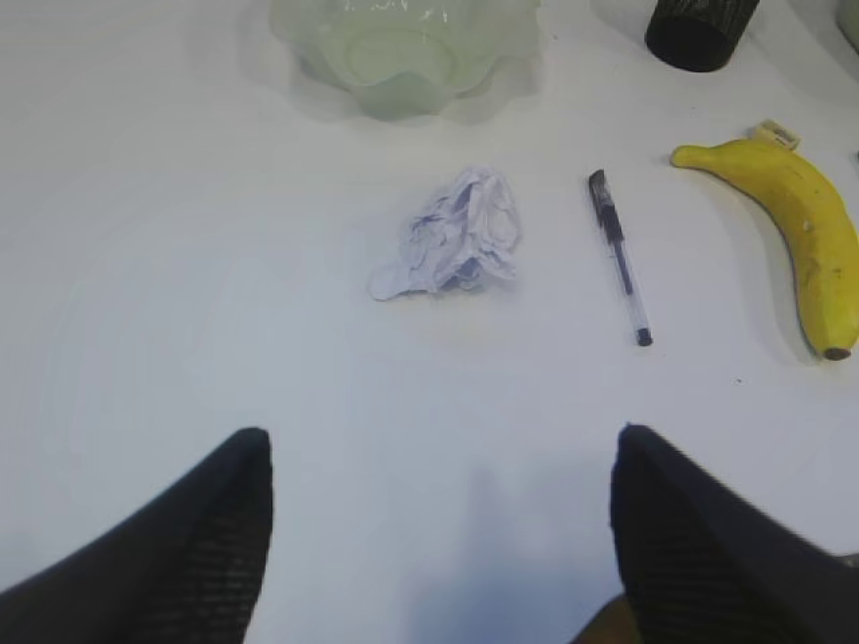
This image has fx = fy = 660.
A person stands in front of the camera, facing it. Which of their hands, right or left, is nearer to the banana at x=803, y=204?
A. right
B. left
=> B
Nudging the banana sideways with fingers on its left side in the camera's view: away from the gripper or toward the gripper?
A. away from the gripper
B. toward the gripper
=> A
